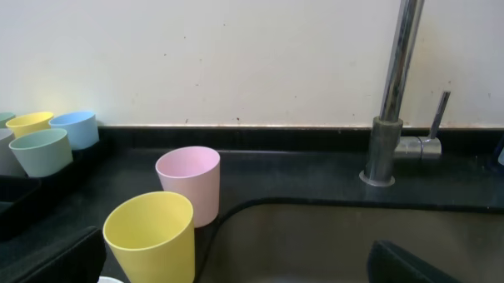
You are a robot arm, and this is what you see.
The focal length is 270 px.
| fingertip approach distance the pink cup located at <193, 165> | 228 mm |
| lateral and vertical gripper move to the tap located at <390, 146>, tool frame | right by 202 mm, then down by 90 mm |
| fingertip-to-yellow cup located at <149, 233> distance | 187 mm |
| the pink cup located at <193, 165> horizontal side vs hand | left |
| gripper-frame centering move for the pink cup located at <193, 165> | left by 59 mm, then down by 103 mm |
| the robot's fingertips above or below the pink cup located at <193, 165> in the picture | below |
